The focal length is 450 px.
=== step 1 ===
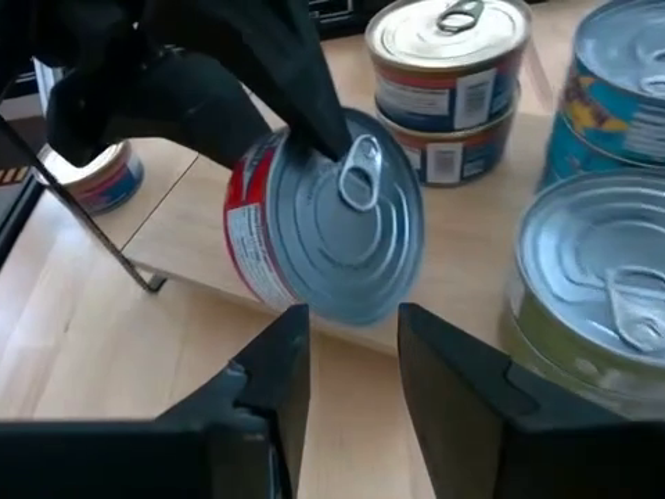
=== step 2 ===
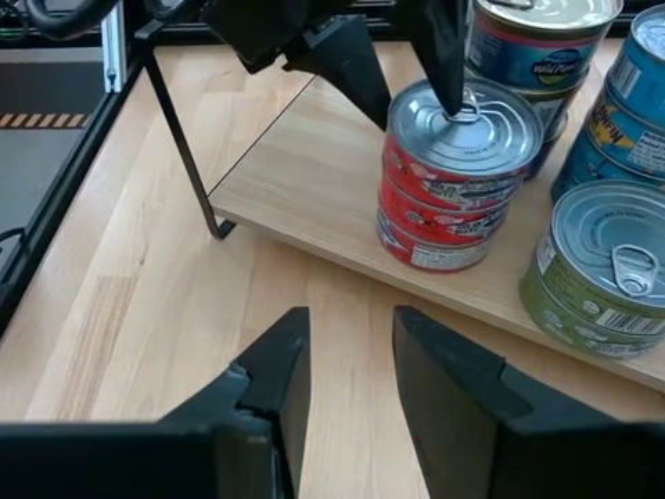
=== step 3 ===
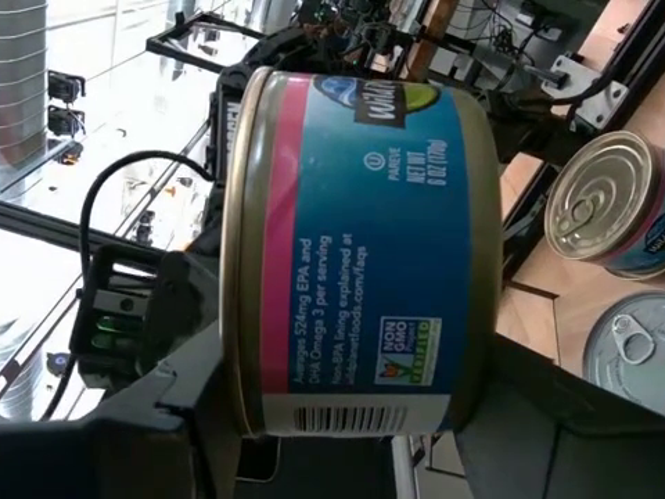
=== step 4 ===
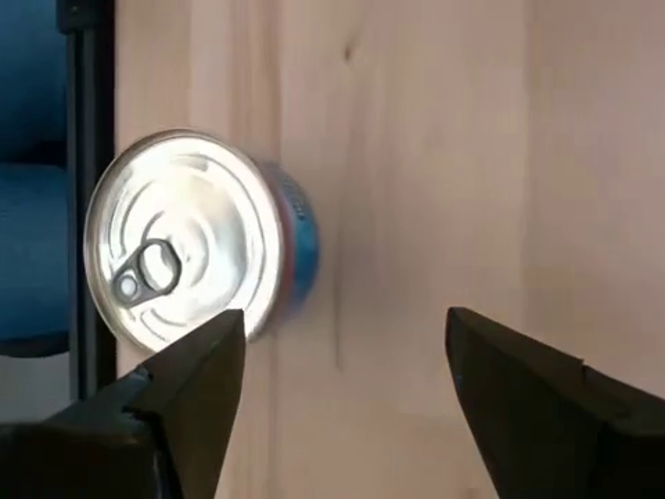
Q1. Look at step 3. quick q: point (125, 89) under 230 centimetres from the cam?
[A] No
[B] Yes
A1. A

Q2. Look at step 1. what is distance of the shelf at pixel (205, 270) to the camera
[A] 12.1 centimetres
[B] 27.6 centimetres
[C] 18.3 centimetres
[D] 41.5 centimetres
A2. B

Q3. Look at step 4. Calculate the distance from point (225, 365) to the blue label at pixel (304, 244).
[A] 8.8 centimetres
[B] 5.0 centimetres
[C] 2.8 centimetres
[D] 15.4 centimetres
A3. A

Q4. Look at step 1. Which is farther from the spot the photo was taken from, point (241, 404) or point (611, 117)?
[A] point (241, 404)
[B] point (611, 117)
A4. B

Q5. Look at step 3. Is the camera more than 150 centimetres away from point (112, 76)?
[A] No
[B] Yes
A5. B

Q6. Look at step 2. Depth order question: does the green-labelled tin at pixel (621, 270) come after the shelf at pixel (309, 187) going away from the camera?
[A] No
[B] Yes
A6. A

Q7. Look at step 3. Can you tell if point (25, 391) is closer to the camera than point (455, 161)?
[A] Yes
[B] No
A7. B

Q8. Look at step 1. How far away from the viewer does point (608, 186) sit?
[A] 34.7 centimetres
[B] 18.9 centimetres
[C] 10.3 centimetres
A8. B

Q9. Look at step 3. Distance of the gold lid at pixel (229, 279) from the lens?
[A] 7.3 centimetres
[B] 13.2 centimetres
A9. A

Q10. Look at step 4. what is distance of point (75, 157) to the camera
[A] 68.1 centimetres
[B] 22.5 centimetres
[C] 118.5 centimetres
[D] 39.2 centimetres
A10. B

